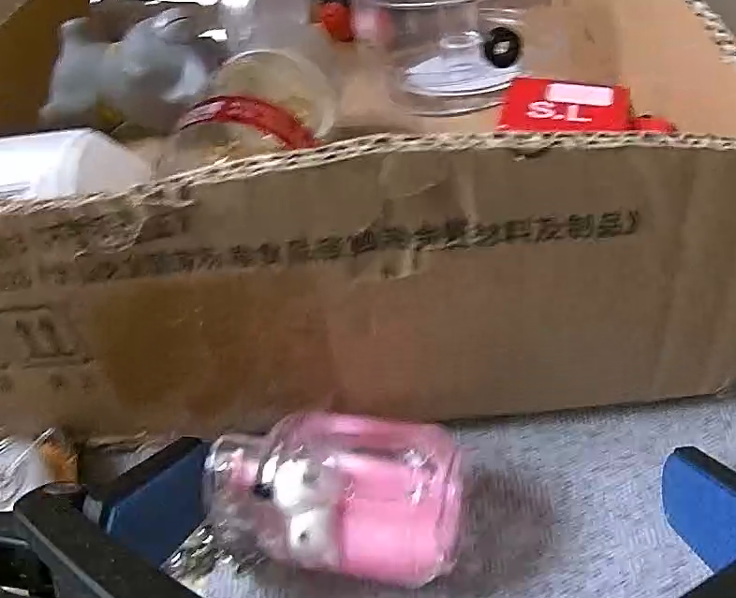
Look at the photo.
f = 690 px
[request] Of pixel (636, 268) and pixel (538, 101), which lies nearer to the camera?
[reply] Pixel (636, 268).
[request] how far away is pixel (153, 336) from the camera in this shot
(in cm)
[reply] 14.0 centimeters.
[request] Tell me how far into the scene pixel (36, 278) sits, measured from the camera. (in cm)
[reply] 13.0 centimeters.
